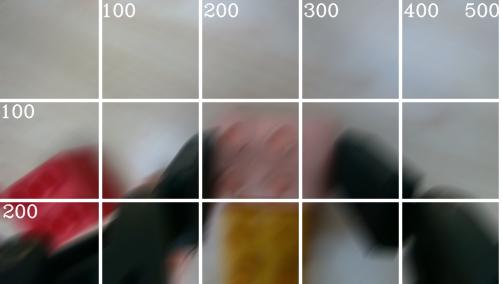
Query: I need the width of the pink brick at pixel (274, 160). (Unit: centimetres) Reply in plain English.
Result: Somewhere near 2.9 centimeters.
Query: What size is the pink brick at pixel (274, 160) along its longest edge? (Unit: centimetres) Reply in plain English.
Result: About 4.1 centimeters, I think.
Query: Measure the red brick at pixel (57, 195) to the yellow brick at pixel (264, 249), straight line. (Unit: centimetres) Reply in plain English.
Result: About 8.6 centimeters.
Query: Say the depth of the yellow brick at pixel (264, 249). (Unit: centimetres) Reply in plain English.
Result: 8.4 centimeters.
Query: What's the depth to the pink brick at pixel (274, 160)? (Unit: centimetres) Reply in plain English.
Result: Its depth is about 8.7 centimeters.
